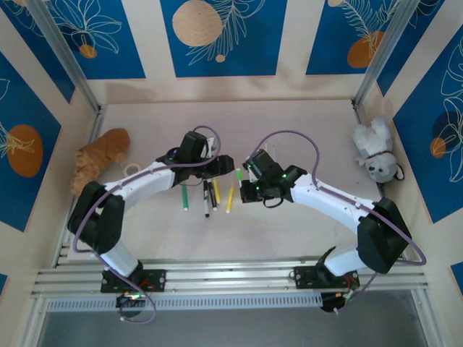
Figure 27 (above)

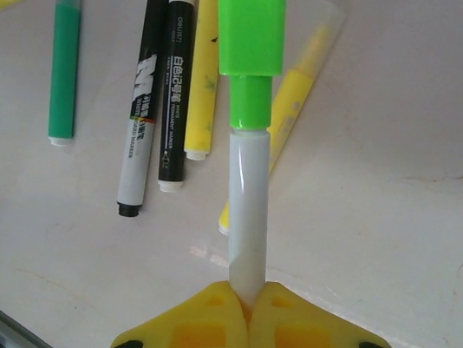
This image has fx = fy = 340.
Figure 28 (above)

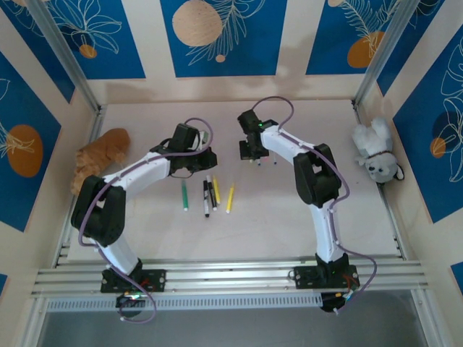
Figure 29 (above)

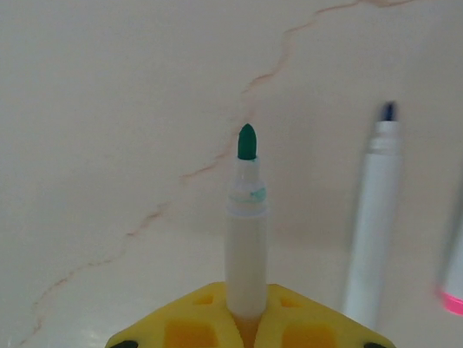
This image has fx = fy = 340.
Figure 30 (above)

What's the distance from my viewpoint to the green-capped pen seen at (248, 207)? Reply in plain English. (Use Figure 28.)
It's about 8.0 cm away.
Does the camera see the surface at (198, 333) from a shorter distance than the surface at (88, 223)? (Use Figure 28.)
yes
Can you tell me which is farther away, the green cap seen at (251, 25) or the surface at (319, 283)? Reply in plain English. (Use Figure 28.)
The more distant is the surface at (319, 283).
